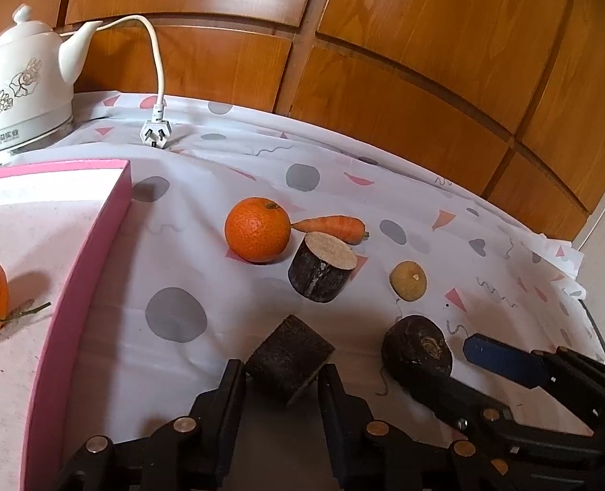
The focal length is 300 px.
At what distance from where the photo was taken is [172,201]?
19.3 cm

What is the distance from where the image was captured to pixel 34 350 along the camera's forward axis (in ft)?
0.266

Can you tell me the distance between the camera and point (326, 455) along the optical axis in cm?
9.7

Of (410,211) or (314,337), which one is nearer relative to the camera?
(314,337)

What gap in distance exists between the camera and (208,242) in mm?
173

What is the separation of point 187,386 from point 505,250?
40.4 cm

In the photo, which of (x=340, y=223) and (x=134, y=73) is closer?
(x=340, y=223)

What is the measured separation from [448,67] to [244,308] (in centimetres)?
44.2

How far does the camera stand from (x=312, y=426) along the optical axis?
10.6 cm

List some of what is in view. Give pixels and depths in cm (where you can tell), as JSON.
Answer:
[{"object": "white kettle", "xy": [16, 89]}, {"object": "pink box", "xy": [78, 285], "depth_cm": 9.5}, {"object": "carrot", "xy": [332, 228]}, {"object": "small yellowish fruit", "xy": [409, 280], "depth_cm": 19.7}, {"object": "upright dark cylinder", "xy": [323, 266], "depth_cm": 15.8}]

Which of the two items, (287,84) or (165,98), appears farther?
(287,84)

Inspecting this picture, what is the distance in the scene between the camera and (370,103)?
0.386 metres

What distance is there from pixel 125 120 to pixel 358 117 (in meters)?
0.320

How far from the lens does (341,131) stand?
41.1 centimetres

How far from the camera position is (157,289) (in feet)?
0.435

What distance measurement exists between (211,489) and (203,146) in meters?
0.308

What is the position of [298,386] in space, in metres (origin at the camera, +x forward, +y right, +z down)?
(0.101, -0.001, 0.052)

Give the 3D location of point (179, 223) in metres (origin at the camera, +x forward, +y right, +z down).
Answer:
(0.179, -0.079, -0.016)
